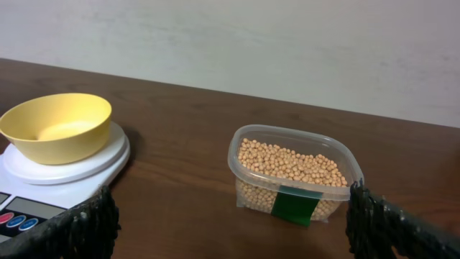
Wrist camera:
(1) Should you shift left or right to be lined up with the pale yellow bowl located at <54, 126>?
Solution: Left
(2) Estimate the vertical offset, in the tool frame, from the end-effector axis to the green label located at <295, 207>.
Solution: Down 12.1 cm
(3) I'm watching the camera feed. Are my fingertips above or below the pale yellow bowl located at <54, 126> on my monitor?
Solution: Below
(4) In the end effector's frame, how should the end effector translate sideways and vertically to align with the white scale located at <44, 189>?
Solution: Left 20.7 cm and down 9.9 cm
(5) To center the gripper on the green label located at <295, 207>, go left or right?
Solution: Right
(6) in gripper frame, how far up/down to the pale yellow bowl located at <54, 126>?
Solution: Down 5.7 cm
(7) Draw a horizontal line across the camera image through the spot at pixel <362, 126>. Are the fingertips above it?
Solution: No
